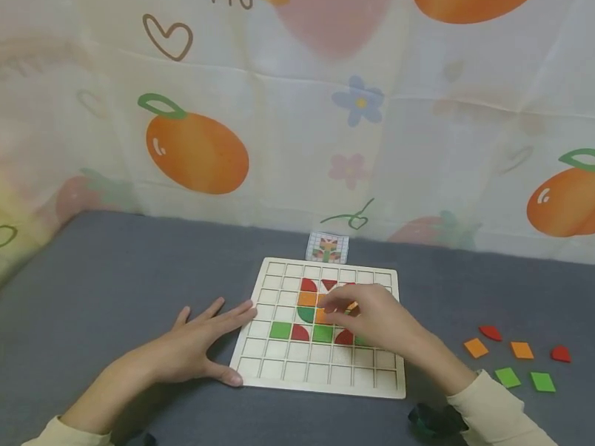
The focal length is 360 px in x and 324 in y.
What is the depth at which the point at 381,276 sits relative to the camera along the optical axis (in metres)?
0.579

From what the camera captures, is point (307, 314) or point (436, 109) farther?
point (307, 314)

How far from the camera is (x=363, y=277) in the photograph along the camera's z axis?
58.4cm

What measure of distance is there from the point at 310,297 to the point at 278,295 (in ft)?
0.161

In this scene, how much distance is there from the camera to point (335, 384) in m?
0.449

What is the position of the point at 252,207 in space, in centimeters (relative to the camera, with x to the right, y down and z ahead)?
(-7.6, -3.1, 64.1)

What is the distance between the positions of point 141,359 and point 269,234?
32.7cm

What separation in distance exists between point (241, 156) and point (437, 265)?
391 mm

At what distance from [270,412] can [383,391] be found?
0.456 feet

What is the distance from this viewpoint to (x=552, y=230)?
1.846 ft

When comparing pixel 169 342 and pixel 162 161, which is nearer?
pixel 169 342

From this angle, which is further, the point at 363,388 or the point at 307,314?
the point at 307,314

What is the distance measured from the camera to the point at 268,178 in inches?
23.09

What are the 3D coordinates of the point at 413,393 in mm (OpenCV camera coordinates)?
(146, 239, 437)

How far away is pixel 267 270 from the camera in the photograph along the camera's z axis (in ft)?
1.928

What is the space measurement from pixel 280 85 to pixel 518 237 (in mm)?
485

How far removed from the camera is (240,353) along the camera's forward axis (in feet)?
1.576

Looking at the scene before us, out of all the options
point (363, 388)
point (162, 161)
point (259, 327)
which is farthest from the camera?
point (162, 161)

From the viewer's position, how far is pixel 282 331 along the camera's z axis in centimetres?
50.2

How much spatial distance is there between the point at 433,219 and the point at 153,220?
1.659 ft

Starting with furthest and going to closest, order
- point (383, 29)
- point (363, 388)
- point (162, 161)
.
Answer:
point (162, 161)
point (363, 388)
point (383, 29)

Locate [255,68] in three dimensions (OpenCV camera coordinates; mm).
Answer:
(-51, -211, 448)

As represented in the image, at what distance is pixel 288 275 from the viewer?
0.580 metres
